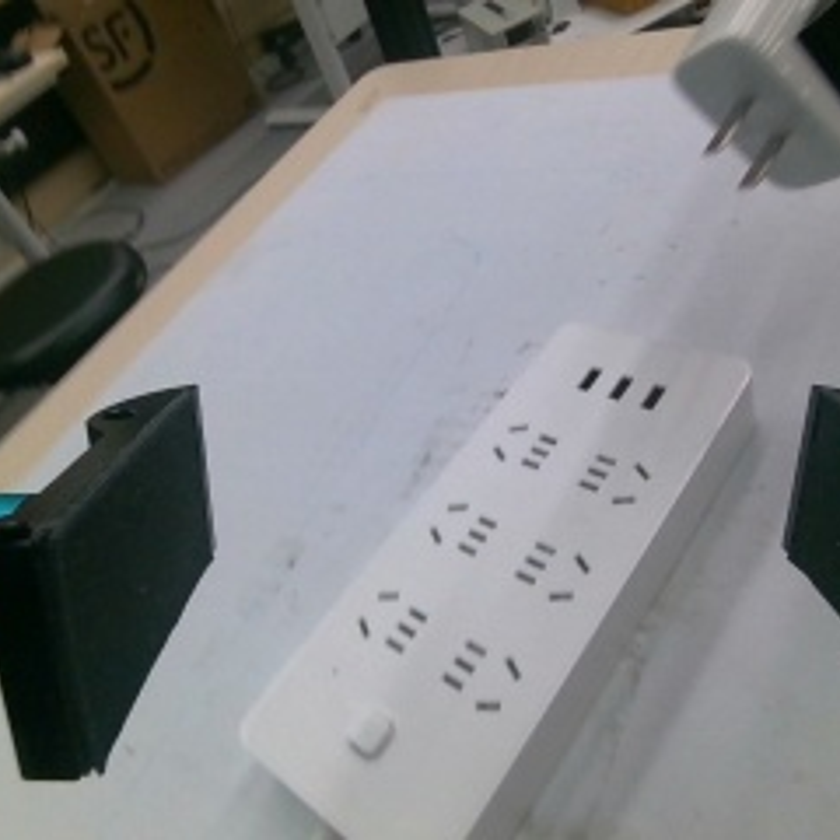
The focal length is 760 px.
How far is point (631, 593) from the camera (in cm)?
25.0
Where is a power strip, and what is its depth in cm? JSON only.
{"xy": [411, 726], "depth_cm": 23.3}
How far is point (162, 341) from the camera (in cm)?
49.5
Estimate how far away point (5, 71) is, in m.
1.468
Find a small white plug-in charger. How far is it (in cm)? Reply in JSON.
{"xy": [768, 96], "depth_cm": 18.0}
